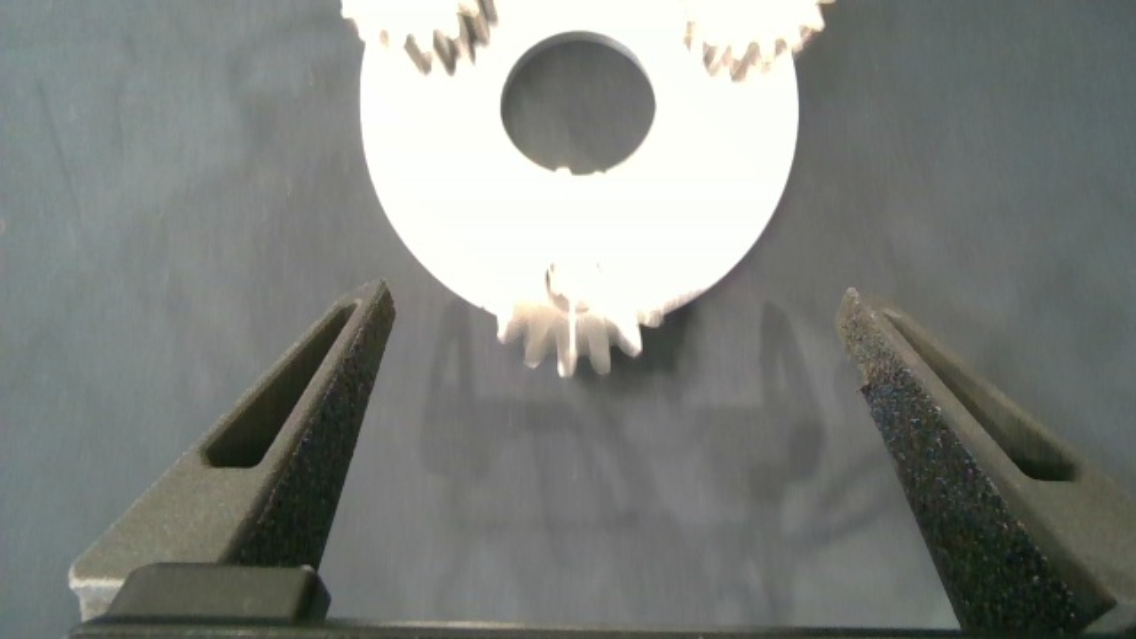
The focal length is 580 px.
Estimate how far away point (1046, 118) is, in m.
0.19
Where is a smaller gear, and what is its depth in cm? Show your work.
Pixel: (428, 27)
Opposite edges: (361, 37), (489, 37)
Size in pixels = 489 - 361 = 128 px
Actual size ≈ 3.8 cm
Depth = focal length × actual size / size in pixels = 580 × 3.8 / 128 = 17.2 cm
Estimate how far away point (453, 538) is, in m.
0.20
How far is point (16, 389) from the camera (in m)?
0.19
